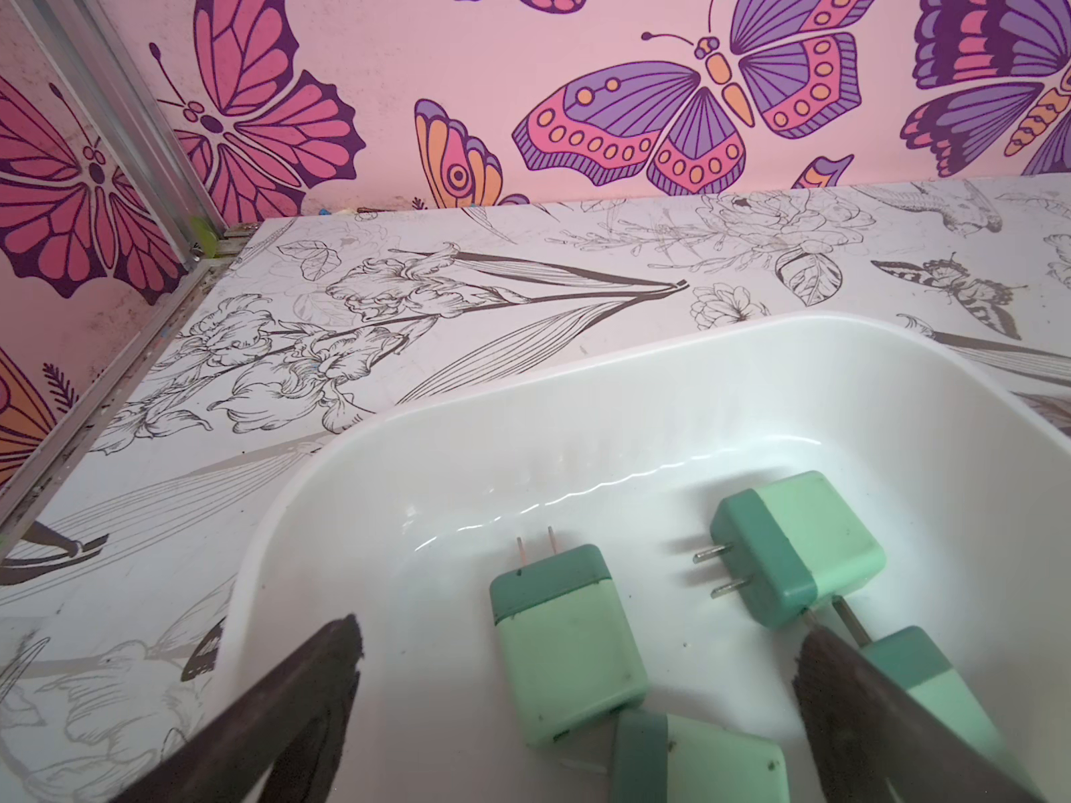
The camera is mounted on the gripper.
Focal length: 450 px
How wide is the teal box @ [571, 659] from the gripper's point of view? In millimetres, please.
=> about 40 millimeters
